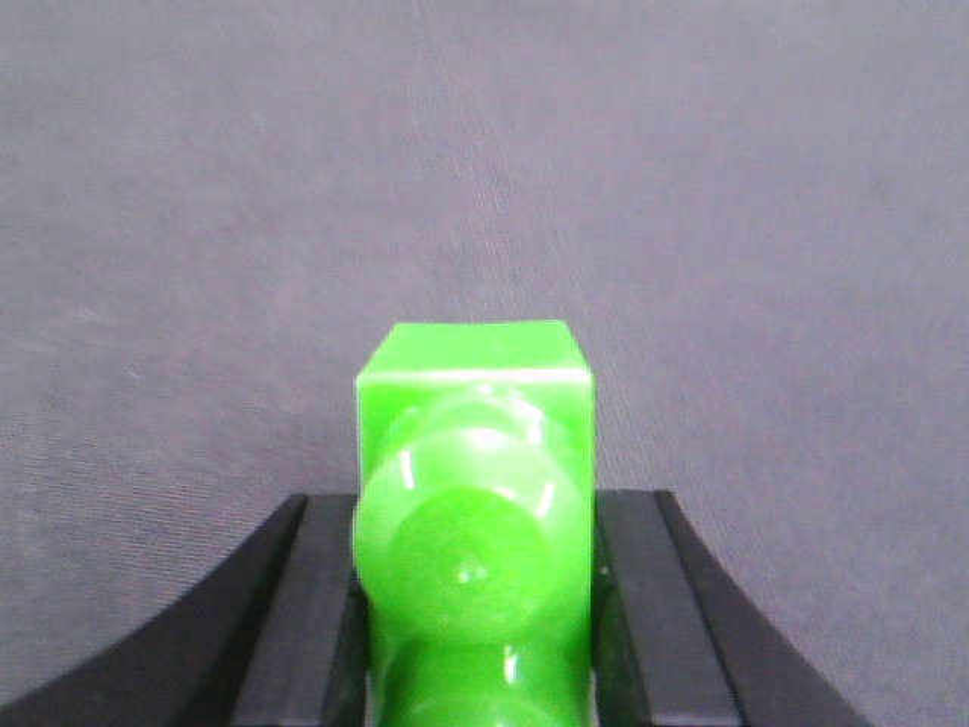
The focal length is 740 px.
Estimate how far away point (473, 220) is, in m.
0.36
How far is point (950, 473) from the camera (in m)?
0.30
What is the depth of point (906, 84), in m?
0.43
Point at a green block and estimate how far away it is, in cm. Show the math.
Location: (473, 526)
Edge pixels: (355, 524), (591, 524)
Size in the image = 591 - 355 = 236 px
True size: about 2.9 cm
Distance = focal length * true size / size in the image = 740 * 2.9 / 236 = 9.1 cm
